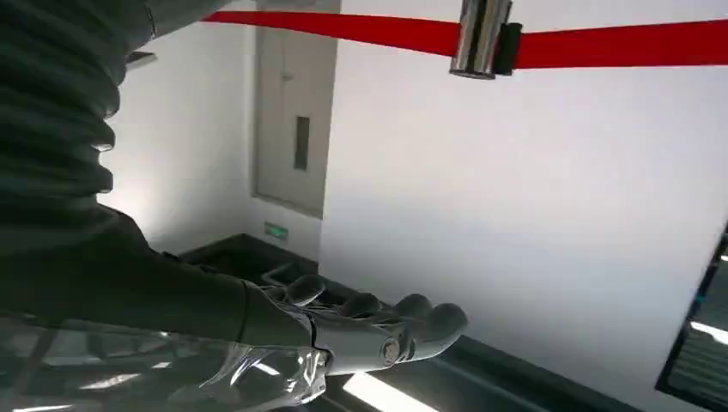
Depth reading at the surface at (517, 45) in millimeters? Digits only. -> 550
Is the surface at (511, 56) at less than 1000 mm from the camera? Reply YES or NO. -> YES
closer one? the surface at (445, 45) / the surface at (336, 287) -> surface at (445, 45)
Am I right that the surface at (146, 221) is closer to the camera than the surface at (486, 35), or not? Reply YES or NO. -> NO
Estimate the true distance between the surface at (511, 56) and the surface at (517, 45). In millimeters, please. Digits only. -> 16
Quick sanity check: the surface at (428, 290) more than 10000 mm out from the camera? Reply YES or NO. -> NO
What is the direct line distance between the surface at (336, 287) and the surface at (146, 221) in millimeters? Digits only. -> 2668
